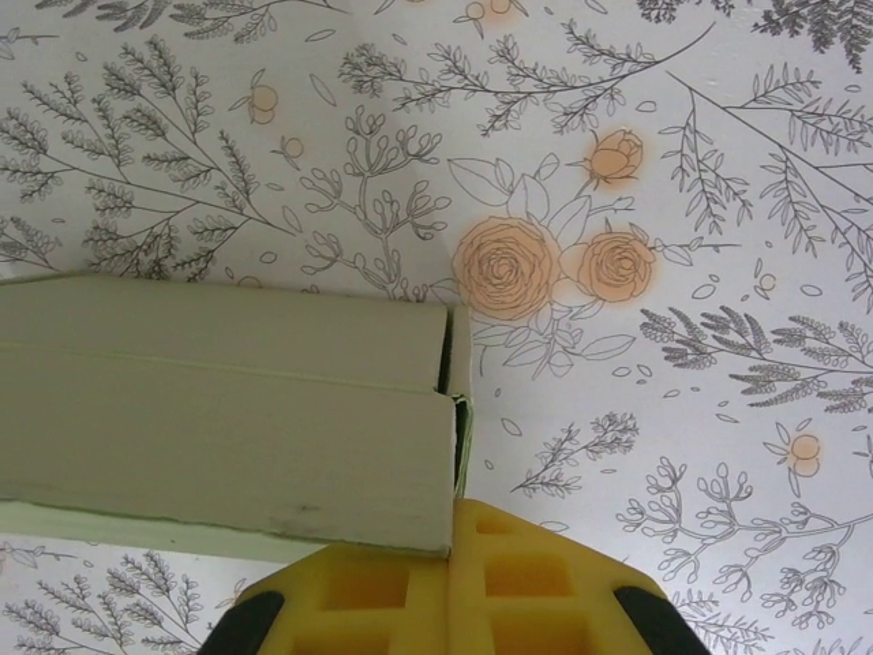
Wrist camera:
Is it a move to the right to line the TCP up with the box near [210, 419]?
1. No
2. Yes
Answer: 1.
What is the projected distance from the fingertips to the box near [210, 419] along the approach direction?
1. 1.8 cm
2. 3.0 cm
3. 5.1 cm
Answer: 1.
